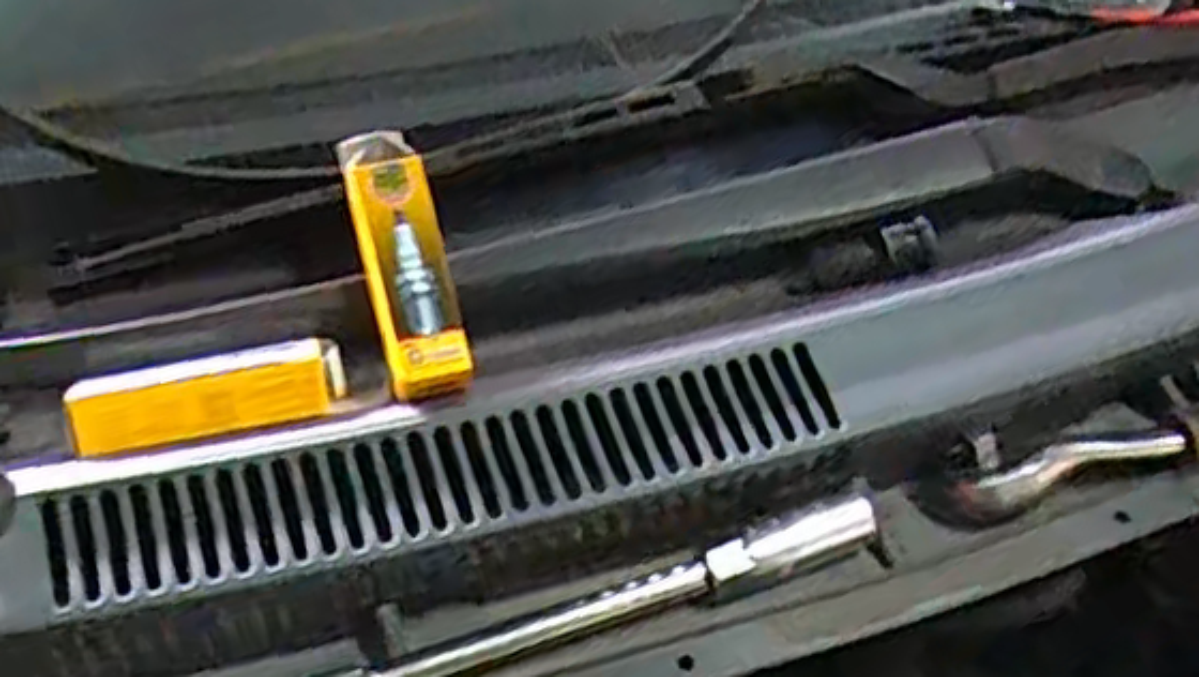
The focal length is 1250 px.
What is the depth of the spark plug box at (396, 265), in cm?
45.0
